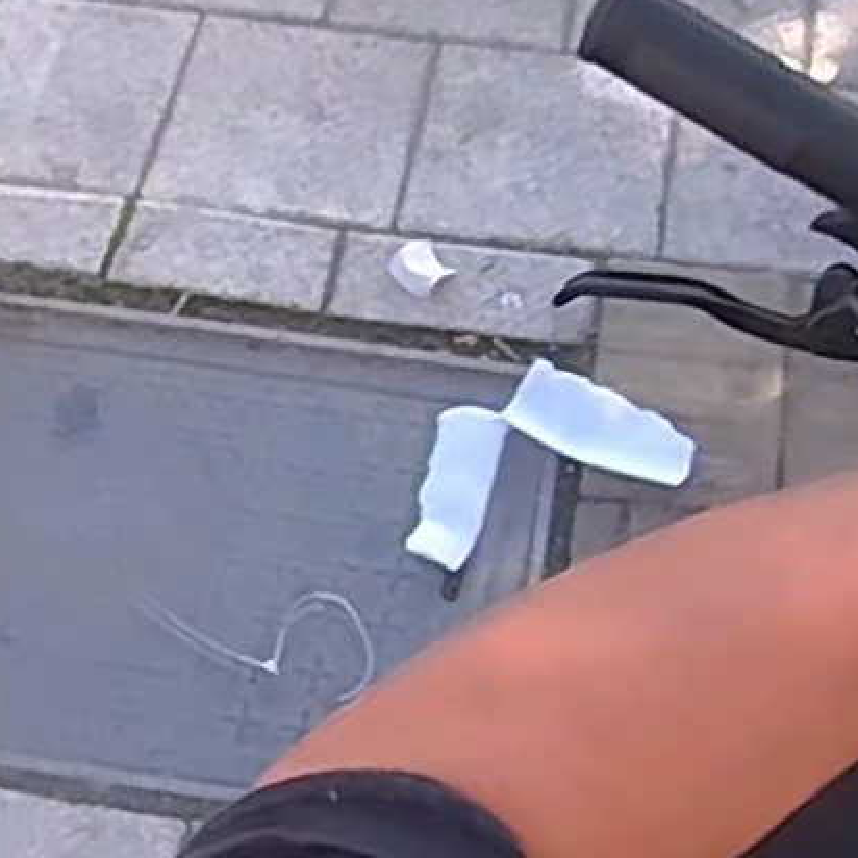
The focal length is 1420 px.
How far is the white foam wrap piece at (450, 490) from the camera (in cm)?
122.9
